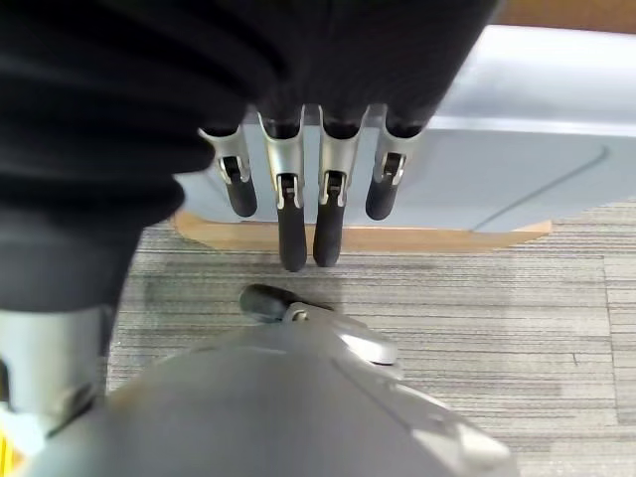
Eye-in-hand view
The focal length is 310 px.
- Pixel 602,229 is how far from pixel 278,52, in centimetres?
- 81.1 centimetres
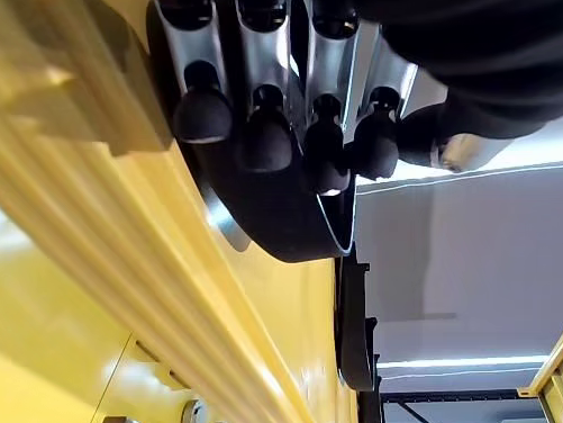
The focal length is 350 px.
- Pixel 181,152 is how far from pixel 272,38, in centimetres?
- 4.3 centimetres
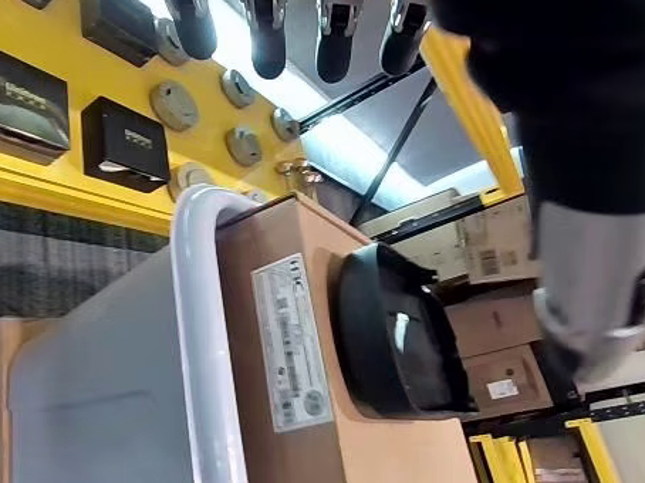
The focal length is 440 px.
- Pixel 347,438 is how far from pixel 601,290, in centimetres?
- 21.8 centimetres
